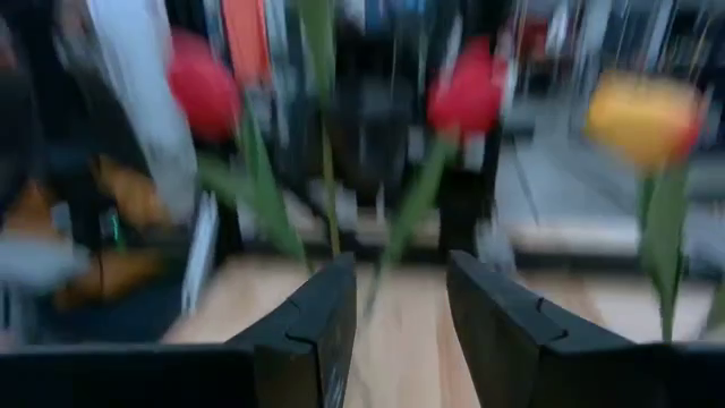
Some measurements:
If you counted objects on each side of the photo's vertical midline, which side's count, left or right, would leave out the green leaf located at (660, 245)? -> Left
What sign is the green leaf's horizontal offset from centre if leftward counts as positive, positive or negative? -> Negative
